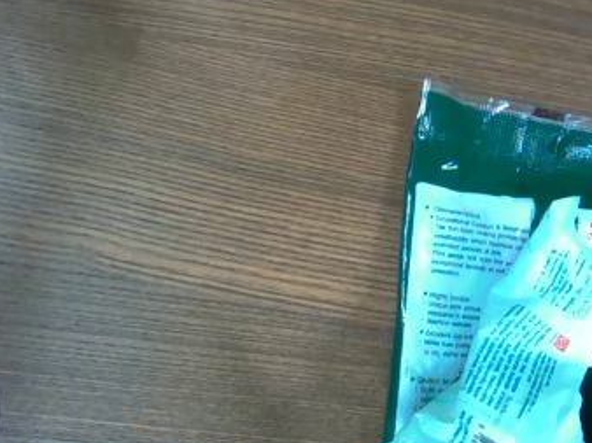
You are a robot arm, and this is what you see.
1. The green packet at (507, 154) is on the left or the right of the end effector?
Right.
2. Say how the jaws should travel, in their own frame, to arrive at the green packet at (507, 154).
93 mm to the right, then 23 mm down, then 158 mm forward.
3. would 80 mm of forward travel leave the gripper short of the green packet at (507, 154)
Yes.
